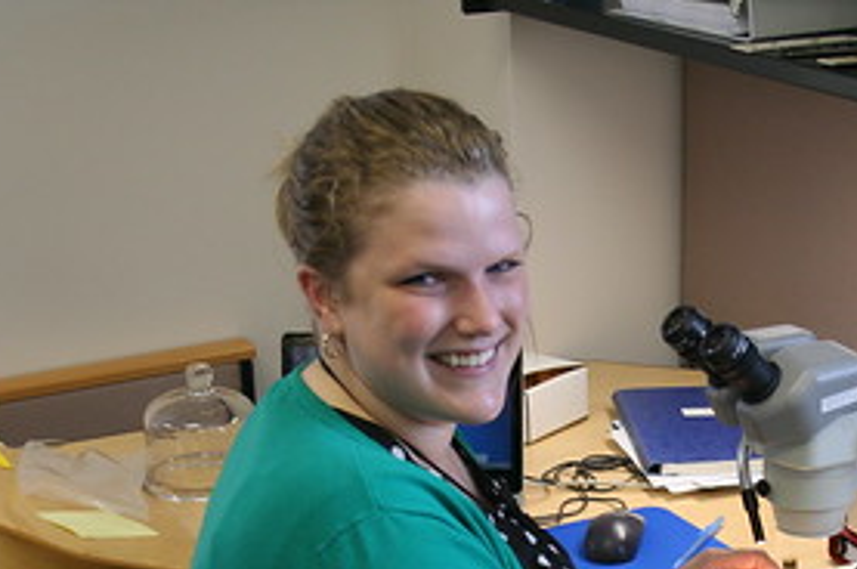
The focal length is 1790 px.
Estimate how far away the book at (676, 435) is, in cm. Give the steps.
Edge pixels: (622, 429), (738, 430)
Physical size ≈ 14.7 cm
Apparent size = √((738 − 622)² + (430 − 429)²) = 116 px
Depth = focal length × physical size ÷ apparent size = 1790 × 14.7 ÷ 116 = 226.8 cm
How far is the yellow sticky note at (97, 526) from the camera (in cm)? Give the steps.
Edge pixels: (38, 515), (157, 534)
Physical size ≈ 13.0 cm
Apparent size = √((157 − 38)² + (534 − 515)²) = 121 px
Depth = focal length × physical size ÷ apparent size = 1790 × 13.0 ÷ 121 = 192.3 cm
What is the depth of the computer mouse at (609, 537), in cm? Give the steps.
Edge pixels: (583, 537), (643, 537)
Physical size ≈ 6.6 cm
Apparent size = 643 − 583 = 60 px
Depth = focal length × physical size ÷ apparent size = 1790 × 6.6 ÷ 60 = 196.9 cm
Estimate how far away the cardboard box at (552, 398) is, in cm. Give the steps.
Edge pixels: (530, 352), (530, 444)
Physical size ≈ 12.3 cm
Apparent size = 444 − 352 = 92 px
Depth = focal length × physical size ÷ apparent size = 1790 × 12.3 ÷ 92 = 239.3 cm
